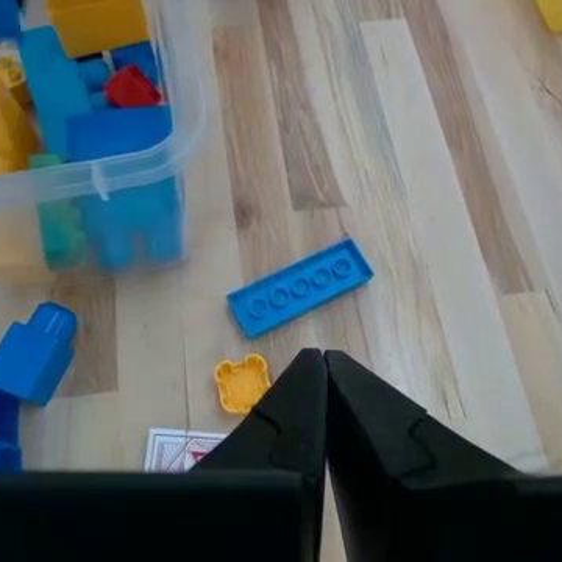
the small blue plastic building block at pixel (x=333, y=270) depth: 348 mm
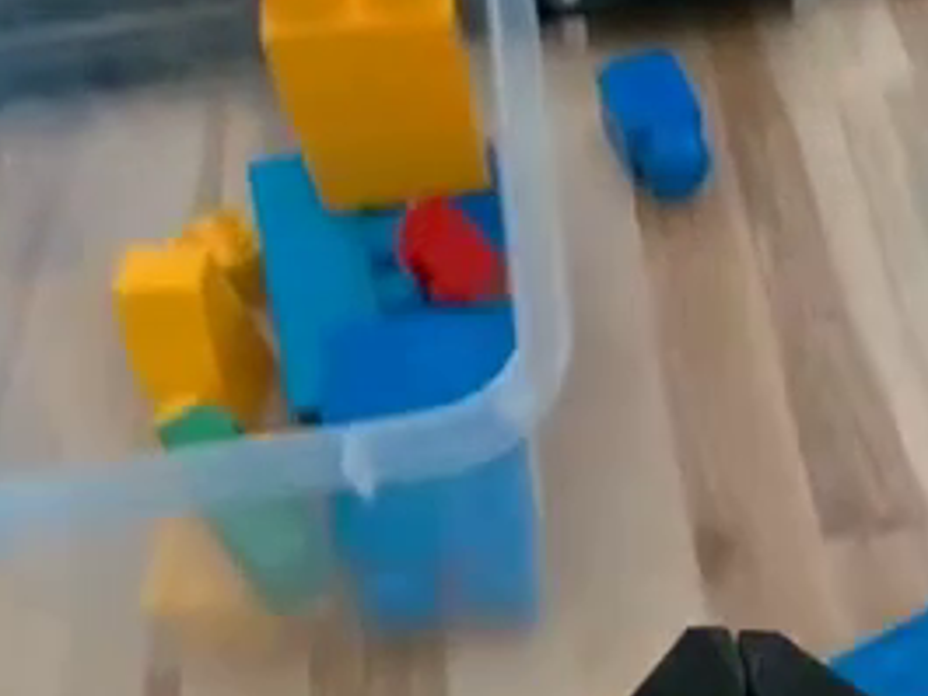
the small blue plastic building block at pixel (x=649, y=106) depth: 468 mm
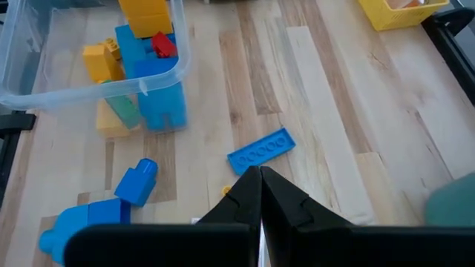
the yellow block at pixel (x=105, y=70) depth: 357 mm
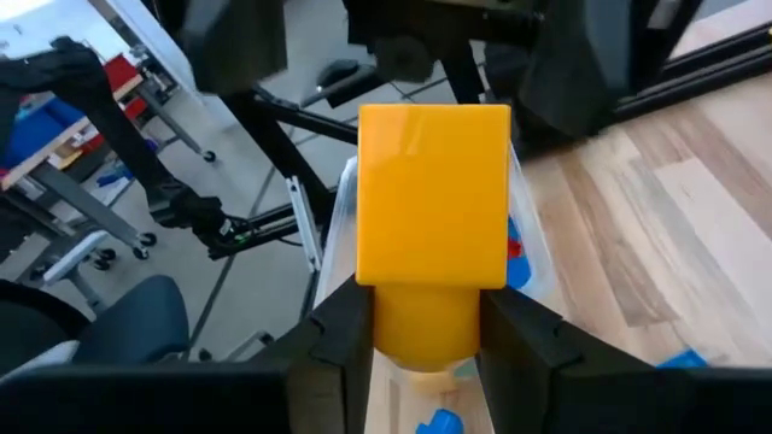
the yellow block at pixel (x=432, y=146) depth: 81 mm
